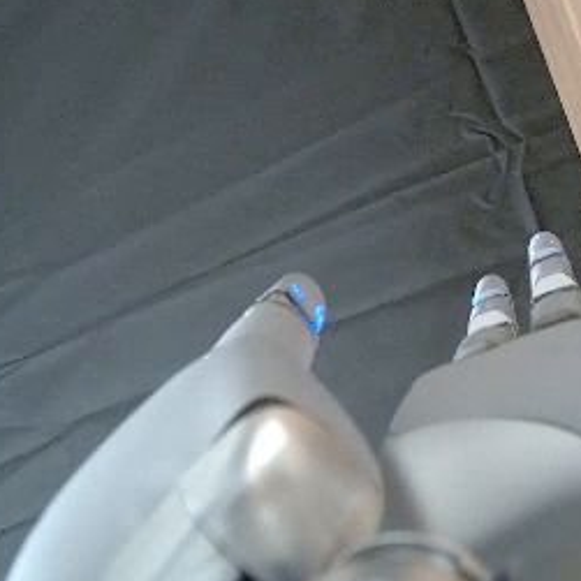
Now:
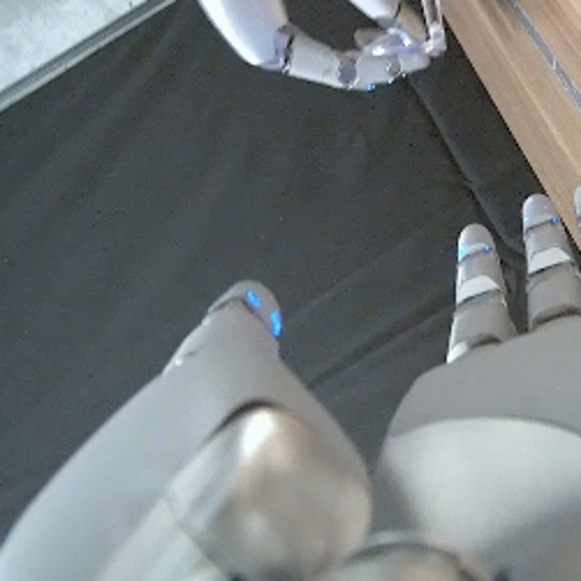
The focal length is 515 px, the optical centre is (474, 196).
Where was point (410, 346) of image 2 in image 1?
[399, 209]
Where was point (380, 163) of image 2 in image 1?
[381, 13]
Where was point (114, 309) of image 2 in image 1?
[97, 126]
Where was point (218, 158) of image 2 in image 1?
out of view
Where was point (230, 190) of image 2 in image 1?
[217, 18]
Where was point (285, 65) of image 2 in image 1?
moved
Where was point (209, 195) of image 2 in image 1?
[195, 19]
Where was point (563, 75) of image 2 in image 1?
out of view
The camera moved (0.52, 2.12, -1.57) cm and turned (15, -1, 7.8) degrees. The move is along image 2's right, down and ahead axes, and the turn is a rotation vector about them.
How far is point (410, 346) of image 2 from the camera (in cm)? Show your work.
Match in image 1: (399, 209)
Lens distortion: small, but non-square pixels can throw off triangulation
Depth ≈ 57.1 cm
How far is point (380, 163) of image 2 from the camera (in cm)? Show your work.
Match in image 1: (381, 13)
Lens distortion: small, but non-square pixels can throw off triangulation
Depth ≈ 68.7 cm
